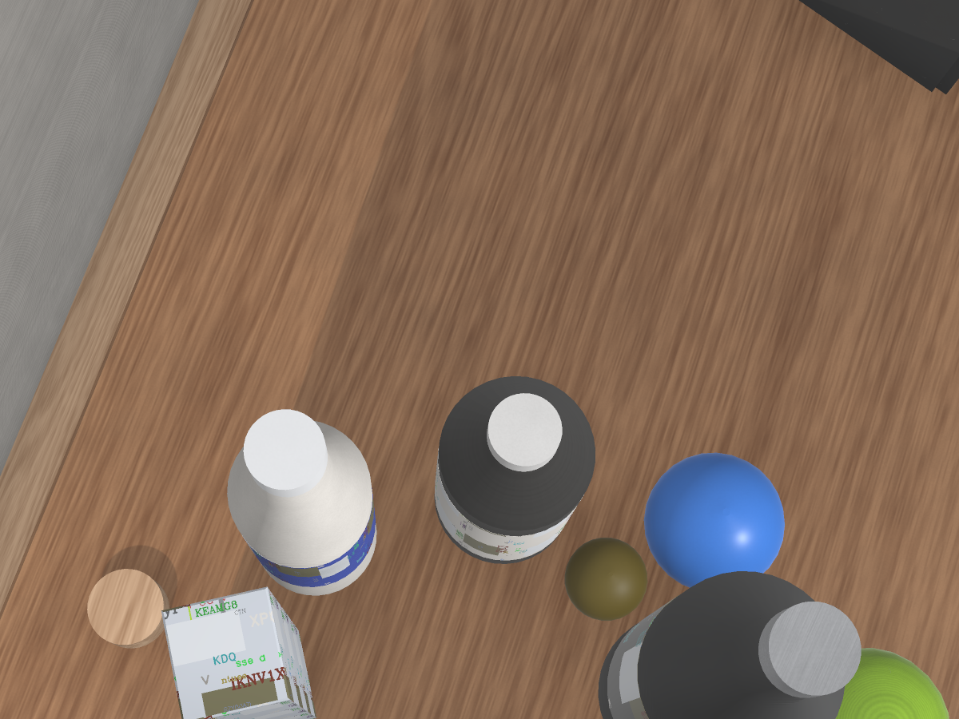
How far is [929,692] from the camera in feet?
2.653

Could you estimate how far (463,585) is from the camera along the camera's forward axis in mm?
869

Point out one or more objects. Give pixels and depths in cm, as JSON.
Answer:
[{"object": "ball", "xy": [606, 578], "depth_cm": 83.3}]

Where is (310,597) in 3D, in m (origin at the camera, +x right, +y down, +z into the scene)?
(-0.083, 0.116, 0.865)

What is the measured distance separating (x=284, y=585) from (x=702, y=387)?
0.232 meters

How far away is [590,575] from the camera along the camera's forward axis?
0.835 m

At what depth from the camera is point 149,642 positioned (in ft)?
2.806

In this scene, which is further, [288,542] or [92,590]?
[92,590]

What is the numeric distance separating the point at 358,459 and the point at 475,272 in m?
0.199

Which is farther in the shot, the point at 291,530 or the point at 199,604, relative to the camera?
the point at 291,530

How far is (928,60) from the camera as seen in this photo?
3.003 ft

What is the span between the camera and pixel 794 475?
889 millimetres

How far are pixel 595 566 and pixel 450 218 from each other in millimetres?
200

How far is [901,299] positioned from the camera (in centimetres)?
91.2

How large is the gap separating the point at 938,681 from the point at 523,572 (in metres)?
0.210

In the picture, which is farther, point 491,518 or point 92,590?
point 92,590

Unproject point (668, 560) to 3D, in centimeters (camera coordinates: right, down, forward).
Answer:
(8.9, 9.4, 83.1)

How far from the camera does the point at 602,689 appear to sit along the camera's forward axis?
84.0 cm
